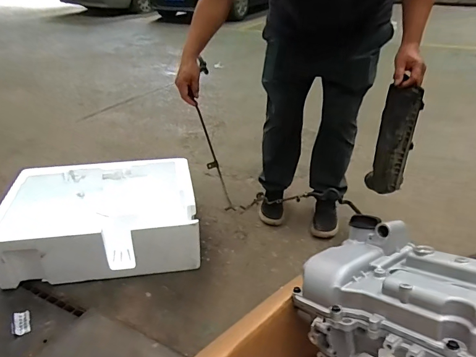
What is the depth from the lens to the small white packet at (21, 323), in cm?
116.2
